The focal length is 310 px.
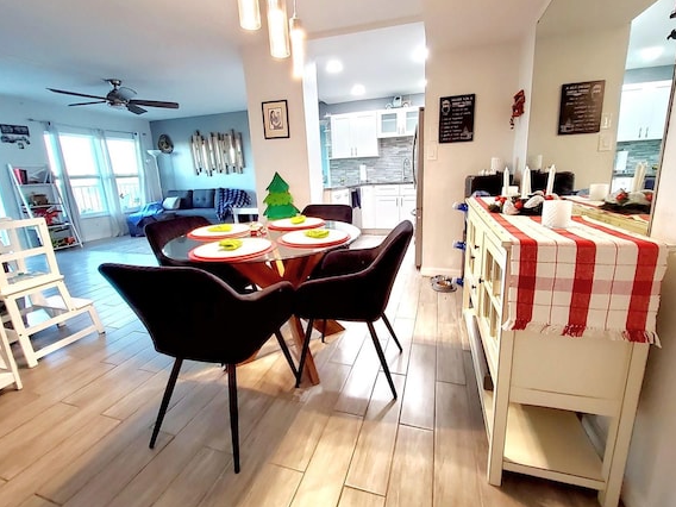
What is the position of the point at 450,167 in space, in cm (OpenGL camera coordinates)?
(107, 83, -289)

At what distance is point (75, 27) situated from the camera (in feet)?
8.41

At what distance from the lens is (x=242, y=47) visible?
2971mm

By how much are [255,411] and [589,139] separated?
199cm

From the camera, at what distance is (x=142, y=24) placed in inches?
99.1

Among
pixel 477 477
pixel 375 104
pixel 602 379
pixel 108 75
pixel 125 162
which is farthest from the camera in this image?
pixel 125 162

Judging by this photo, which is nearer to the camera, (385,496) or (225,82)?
(385,496)

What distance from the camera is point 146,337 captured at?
2.21 m

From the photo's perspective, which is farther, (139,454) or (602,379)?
(139,454)

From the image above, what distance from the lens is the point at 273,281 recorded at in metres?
1.68

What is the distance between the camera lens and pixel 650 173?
94cm

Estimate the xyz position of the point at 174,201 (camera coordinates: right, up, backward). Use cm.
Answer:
(-352, 113, -657)

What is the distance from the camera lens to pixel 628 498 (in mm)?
991

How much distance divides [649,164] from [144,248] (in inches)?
229

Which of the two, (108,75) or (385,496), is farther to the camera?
(108,75)

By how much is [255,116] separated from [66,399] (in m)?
2.70

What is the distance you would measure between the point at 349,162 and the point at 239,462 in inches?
206

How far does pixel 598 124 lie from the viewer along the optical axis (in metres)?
1.28

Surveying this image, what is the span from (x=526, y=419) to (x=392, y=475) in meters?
0.57

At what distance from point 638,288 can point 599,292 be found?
0.28ft

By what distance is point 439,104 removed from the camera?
2750 millimetres

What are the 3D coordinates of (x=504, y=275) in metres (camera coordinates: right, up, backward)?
(0.49, -0.06, -0.91)

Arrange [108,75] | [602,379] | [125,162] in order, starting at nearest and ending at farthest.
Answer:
1. [602,379]
2. [108,75]
3. [125,162]
